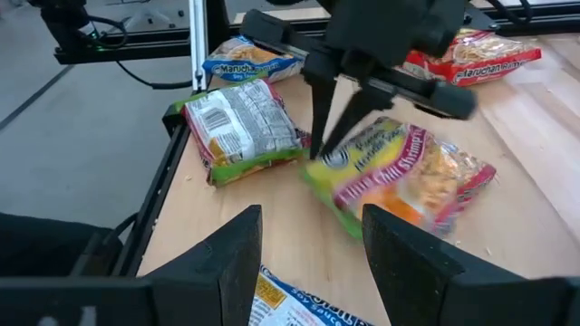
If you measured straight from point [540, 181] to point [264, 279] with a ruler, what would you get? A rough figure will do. 25 cm
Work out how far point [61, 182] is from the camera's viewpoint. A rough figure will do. 148 cm
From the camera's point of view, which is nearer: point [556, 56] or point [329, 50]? Point [329, 50]
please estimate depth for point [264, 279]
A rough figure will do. 17 cm
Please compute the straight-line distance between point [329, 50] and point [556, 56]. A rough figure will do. 40 cm
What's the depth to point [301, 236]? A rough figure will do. 23 cm
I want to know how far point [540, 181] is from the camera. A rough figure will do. 25 cm
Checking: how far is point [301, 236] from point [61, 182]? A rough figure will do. 171 cm
